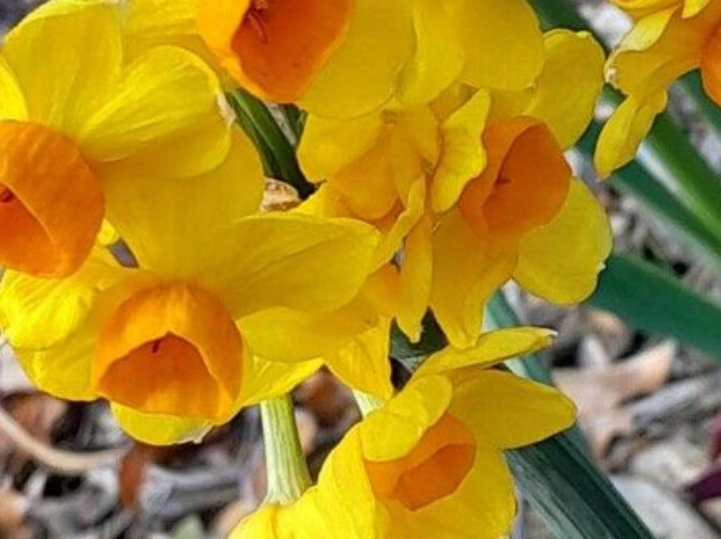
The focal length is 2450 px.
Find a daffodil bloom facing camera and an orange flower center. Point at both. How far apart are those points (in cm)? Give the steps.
Daffodil bloom facing camera: at (185, 301), depth ~ 23.8 cm
Orange flower center: at (275, 15), depth ~ 23.5 cm
Gap in the image plane ~ 2.9 cm
Depth gap = 23.8 - 23.5 = 0.3 cm
Straight-line distance = sqrt(gap in the image plane**2 + depth gap**2) = sqrt(2.9**2 + 0.3**2) = 2.9 cm
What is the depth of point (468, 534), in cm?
26.2
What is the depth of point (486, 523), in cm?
26.2
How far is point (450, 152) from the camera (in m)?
0.246
